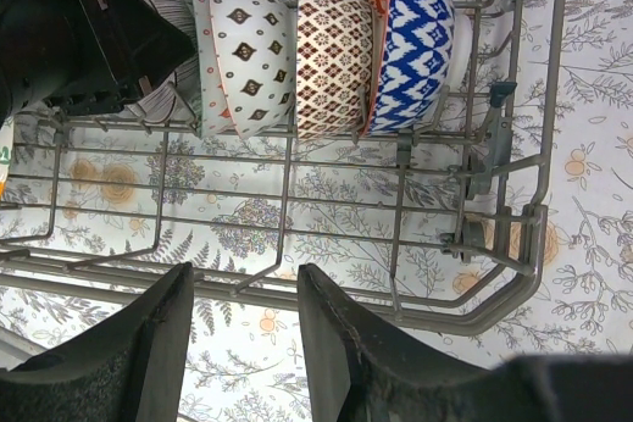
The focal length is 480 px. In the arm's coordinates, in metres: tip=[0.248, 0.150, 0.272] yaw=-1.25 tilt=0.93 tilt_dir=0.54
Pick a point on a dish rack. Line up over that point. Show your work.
Dish rack: at (479, 178)
Where the gripper would land: (334, 229)
Gap right in the picture ≈ 0.108 m
Gap up in the picture ≈ 0.039 m
Picture right, in the arm's axes = (cos(yaw), sin(yaw)) = (cos(-1.25), sin(-1.25)) = (0.315, -0.949)
Picture up, in the arm's axes = (-sin(yaw), cos(yaw)) = (0.949, 0.315)
Move = gap right × picture right + gap up × picture up = 0.108 × (0.315, -0.949) + 0.039 × (0.949, 0.315) = (0.071, -0.090) m
New position = tip + move = (0.248, 0.150) + (0.071, -0.090) = (0.319, 0.060) m
Distance to move = √(0.071² + (-0.090)²) = 0.115 m
Lined up already (within 0.02 m)? 0.115 ≥ 0.02, so no
